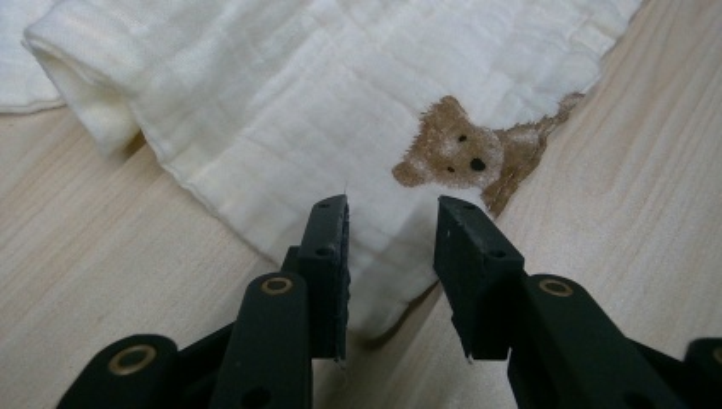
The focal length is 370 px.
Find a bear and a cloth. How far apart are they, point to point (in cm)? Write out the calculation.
Bear: at (462, 155), depth ≈ 12.5 cm
Cloth: at (281, 94), depth ≈ 13.1 cm
Difference across the image ≈ 6.6 cm
Depth difference = 13.1 - 12.5 = 0.6 cm
Total distance = sqrt(difference across the image^2 + depth difference^2) = sqrt(6.6^2 + 0.6^2) = 6.6 cm
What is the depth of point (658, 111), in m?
0.137
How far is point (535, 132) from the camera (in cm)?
13.1
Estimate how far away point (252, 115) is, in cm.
12.8
